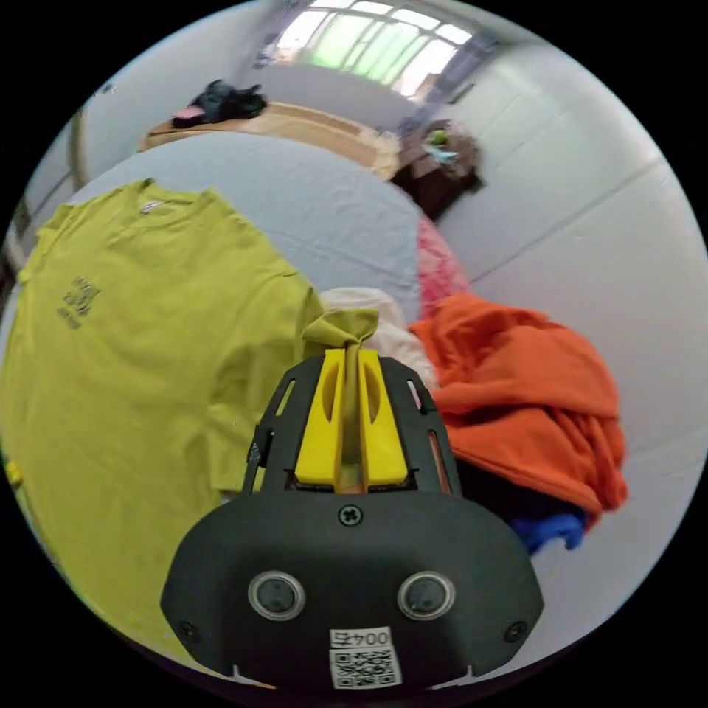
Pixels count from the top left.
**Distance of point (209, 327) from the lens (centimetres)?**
~19.6 cm

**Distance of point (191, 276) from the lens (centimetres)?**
~20.1 cm

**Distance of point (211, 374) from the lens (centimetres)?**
~18.1 cm

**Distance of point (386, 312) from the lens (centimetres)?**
~27.0 cm

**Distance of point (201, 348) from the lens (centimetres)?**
~18.5 cm

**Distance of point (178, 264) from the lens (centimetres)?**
~19.5 cm

